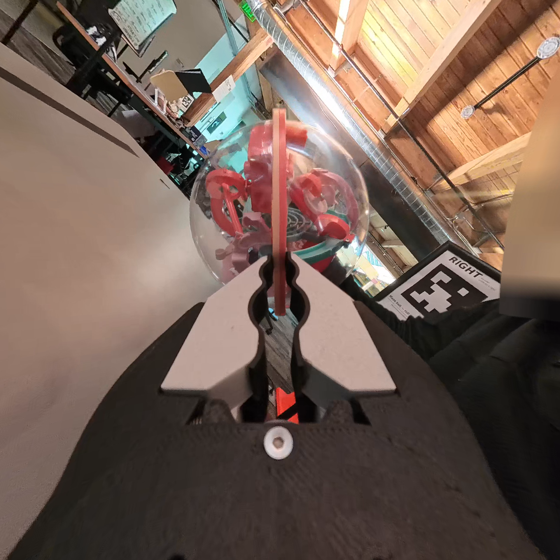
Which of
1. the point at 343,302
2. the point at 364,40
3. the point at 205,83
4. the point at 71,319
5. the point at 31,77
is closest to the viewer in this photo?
the point at 343,302

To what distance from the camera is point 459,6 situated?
7.283 ft

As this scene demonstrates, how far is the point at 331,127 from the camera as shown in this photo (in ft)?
13.32

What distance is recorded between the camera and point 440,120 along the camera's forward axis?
3.25 metres

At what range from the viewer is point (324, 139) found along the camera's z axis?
0.16 meters

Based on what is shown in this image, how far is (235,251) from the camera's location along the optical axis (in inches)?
6.43

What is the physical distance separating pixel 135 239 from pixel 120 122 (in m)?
3.71

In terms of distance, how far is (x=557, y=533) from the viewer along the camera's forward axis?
0.503 feet

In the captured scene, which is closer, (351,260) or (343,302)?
(343,302)

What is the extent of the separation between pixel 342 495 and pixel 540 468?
318 millimetres

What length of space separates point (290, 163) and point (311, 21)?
17.444ft

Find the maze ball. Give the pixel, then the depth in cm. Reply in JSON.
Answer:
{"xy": [239, 197], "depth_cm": 15.8}

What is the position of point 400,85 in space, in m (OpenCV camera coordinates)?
(1.734, -2.791, 3.378)

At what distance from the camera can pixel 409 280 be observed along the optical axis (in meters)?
0.76

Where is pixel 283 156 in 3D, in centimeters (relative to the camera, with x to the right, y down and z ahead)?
(0.2, -6.9, 13.1)

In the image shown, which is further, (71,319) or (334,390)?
(71,319)

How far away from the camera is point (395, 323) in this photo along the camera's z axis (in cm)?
44.9

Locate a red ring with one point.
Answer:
[278,181]

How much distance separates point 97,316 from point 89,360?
0.05 meters
